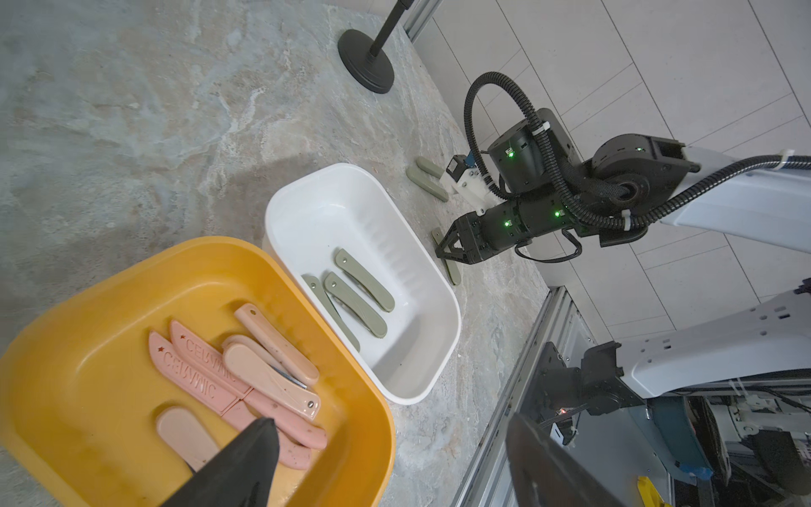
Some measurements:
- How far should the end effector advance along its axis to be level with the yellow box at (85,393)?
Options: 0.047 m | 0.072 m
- 0.072 m
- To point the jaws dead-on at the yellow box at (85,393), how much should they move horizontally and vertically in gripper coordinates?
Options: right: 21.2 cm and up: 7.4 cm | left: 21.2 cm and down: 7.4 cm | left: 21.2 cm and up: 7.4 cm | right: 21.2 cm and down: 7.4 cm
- left: 21.2 cm and down: 7.4 cm
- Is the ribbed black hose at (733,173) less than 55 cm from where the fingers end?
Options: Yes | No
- Yes
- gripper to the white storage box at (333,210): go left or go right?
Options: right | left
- left
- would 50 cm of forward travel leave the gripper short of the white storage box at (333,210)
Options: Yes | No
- No
